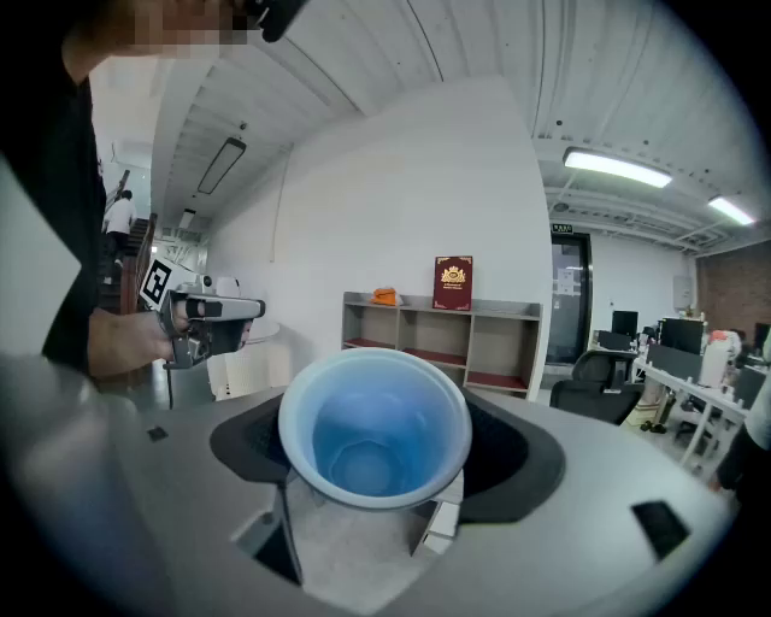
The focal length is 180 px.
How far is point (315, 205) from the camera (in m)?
1.247
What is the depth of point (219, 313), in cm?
18.9
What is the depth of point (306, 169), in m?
1.327
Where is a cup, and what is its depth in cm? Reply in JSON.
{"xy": [375, 424], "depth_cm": 10.0}
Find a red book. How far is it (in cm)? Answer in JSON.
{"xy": [453, 283], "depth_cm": 72.1}
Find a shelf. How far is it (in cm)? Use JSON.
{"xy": [440, 331], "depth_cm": 84.3}
